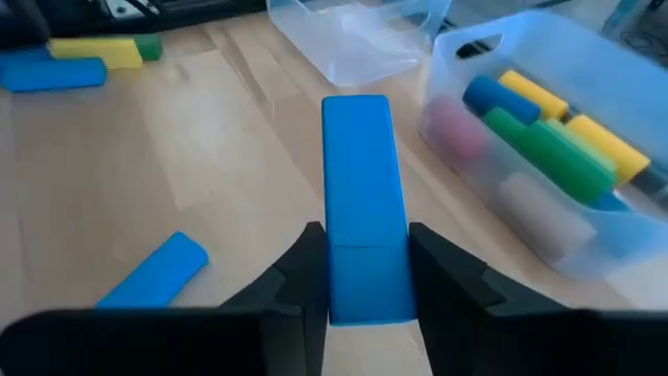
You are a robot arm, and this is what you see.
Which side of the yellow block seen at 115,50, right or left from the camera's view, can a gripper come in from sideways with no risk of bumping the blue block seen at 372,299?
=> left
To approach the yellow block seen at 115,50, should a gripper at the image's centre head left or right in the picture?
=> left
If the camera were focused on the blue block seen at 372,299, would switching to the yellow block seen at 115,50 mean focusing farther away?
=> yes
